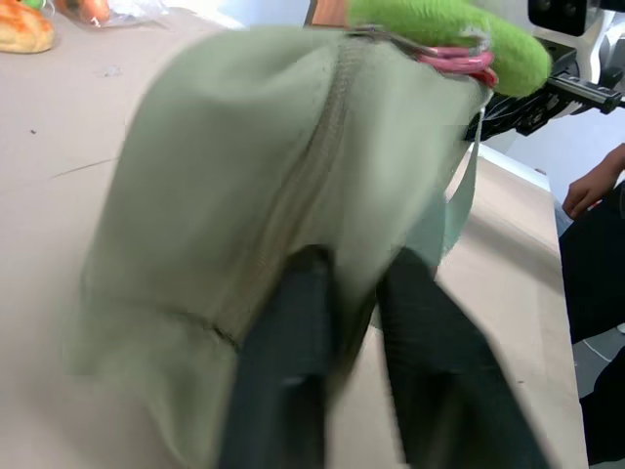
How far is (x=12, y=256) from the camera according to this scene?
205mm

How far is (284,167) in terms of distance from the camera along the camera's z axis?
0.094m

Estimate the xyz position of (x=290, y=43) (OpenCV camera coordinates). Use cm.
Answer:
(-0.6, -4.9, 9.9)

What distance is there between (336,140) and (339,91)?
1.2cm

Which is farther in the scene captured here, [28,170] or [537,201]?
[537,201]

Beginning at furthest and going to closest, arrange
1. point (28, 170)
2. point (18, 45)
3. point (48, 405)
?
point (18, 45)
point (28, 170)
point (48, 405)

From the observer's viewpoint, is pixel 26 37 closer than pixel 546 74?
No

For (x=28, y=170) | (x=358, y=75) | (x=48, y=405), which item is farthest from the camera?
(x=28, y=170)

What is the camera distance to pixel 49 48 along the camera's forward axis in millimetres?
409

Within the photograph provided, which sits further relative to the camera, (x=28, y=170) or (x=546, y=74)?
(x=28, y=170)

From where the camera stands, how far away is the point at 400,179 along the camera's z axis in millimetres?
86

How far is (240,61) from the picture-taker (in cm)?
9.8

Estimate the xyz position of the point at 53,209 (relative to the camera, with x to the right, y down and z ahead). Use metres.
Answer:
(-0.164, -0.015, 0.240)

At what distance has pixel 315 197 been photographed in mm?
94

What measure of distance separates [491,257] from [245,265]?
341 mm

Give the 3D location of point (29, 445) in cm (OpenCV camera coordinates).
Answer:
(-11.0, 8.2, 14.6)

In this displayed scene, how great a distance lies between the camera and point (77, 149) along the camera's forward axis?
0.968 ft

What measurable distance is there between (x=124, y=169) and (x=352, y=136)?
6.2 centimetres

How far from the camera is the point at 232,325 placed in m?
0.115

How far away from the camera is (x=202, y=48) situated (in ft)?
0.337

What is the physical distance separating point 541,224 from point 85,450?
1.776ft

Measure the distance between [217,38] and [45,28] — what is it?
0.419 m
